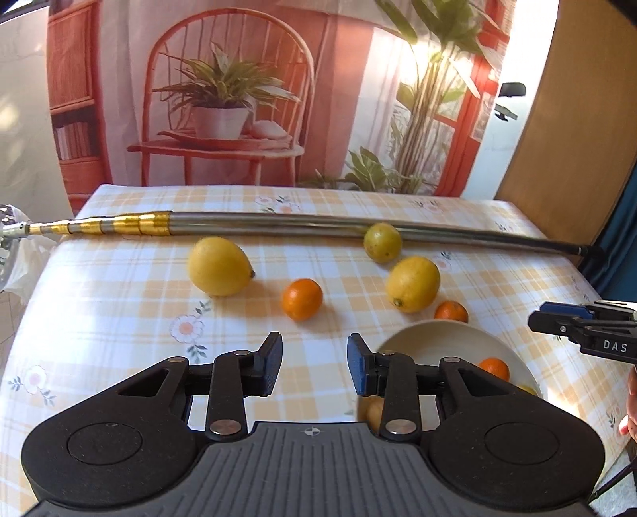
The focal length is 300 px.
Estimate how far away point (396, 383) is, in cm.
8.1
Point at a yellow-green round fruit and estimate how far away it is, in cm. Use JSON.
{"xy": [382, 243], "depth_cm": 33.9}
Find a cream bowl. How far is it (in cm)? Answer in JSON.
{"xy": [438, 331], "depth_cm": 26.7}
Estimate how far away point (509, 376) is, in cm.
24.1
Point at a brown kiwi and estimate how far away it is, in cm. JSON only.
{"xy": [374, 411], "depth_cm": 19.9}
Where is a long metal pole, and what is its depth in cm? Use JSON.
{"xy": [279, 222], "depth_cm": 35.6}
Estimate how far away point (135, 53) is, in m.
0.466
